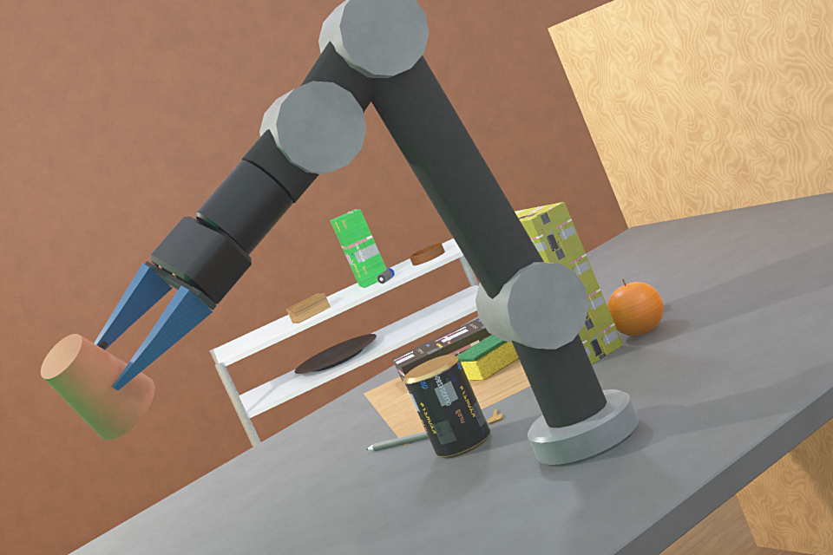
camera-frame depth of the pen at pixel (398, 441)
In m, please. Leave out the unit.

1.64

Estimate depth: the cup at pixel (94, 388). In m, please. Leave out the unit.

1.17

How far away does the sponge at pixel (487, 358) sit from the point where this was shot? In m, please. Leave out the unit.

1.79

